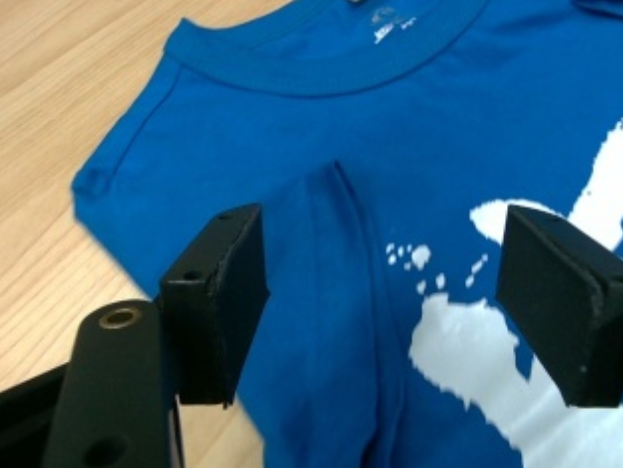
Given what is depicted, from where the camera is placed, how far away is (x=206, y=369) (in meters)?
0.080

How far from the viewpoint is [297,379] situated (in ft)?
0.468

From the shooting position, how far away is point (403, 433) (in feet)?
0.435

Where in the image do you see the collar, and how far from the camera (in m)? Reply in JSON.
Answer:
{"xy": [325, 72], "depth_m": 0.175}

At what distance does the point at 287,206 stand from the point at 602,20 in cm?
14.5

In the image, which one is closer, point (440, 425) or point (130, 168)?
point (440, 425)

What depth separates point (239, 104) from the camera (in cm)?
17.7

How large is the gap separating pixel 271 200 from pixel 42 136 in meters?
0.104

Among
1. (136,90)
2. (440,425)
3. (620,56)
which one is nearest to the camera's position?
(440,425)

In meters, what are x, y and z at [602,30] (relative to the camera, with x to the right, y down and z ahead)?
(0.115, -0.081, 0.161)

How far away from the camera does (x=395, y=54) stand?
17.2 cm

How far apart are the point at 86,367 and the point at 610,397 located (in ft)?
0.282

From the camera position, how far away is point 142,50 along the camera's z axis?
19.4 cm

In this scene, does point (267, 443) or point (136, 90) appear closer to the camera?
point (267, 443)

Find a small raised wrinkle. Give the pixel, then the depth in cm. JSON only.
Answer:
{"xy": [349, 230], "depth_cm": 15.4}

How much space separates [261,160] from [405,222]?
60 millimetres

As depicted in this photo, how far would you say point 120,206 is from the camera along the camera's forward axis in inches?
6.76

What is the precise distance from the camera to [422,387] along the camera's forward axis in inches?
5.33

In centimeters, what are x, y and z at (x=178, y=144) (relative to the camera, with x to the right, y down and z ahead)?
(-5.2, -3.5, 17.6)
